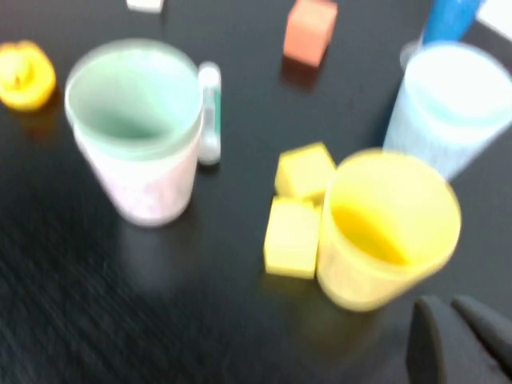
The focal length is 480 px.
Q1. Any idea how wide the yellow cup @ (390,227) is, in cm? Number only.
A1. 7.7

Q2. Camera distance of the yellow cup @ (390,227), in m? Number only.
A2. 0.353

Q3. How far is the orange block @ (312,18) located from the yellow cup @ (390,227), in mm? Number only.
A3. 214

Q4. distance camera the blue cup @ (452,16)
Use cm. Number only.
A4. 40.3

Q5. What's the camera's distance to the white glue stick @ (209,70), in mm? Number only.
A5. 410

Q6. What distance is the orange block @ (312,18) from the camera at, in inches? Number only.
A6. 17.6

